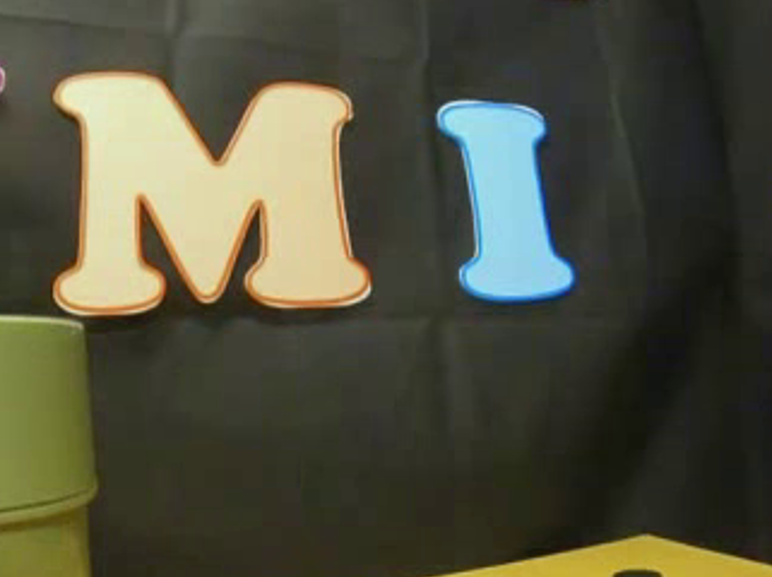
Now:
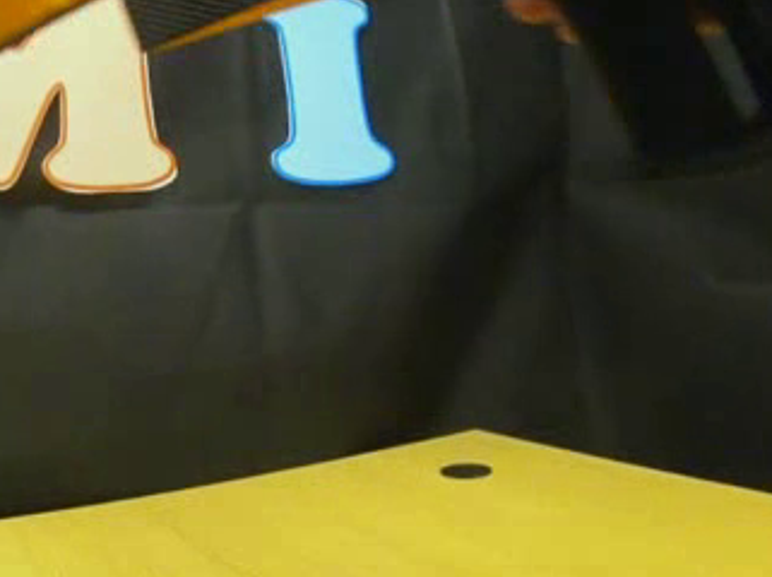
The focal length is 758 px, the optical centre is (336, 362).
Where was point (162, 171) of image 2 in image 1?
[357, 288]
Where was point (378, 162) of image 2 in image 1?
[560, 277]
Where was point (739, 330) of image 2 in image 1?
out of view
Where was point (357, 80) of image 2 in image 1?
[538, 197]
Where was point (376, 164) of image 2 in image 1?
[558, 280]
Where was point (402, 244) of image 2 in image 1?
[581, 355]
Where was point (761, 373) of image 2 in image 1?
out of view
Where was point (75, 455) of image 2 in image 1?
[269, 551]
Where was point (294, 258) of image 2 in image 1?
[480, 370]
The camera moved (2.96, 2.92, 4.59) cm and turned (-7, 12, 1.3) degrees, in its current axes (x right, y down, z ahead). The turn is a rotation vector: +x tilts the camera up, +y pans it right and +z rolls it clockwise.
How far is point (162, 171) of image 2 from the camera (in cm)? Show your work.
In image 1: (357, 288)
Lens distortion: too large to triangulate
Depth ≈ 73.6 cm
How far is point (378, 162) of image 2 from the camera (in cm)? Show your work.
In image 1: (560, 277)
Lens distortion: too large to triangulate
Depth ≈ 86.9 cm
